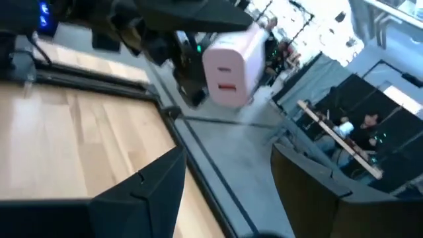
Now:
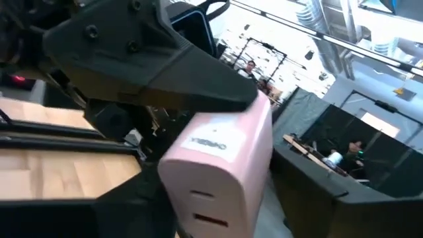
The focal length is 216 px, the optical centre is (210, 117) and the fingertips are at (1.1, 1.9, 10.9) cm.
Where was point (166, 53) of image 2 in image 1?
[199, 0]
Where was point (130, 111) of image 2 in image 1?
[169, 45]
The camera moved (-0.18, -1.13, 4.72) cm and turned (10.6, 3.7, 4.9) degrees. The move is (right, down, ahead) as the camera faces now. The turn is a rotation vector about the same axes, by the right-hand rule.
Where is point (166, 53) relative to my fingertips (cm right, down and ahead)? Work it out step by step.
In image 1: (199, 0)
Lens distortion: small
With the camera's turn undone = (199, 0) rotated by (-10.6, -3.7, -4.9) degrees = (179, 49)
Shift in x = 179 − 166 = 13 px
Pixels from centre = 179 − 210 = -31 px
Depth = (focal length × move right − pixels from centre × move ahead) / shift = (216 × (-0.18) − (-31) × 4.72) / 13 = (-38.88 − (-146.32)) / 13 = 107.44 / 13 = 8.3 cm
Right of the camera = (x − centre x) × depth / focal length = (166 − 210) × 8.3 / 216 = -1.7 cm
Down from the camera = (y − centre y) × depth / focal length = (53 − 117) × 8.3 / 216 = -2.5 cm
Offset = (right, down, depth) − fingertips = (-1.7, -2.5, 8.3) − (1.1, 1.9, 10.9) = (-2.8, -4.4, -2.6) cm
Between the fingers? no
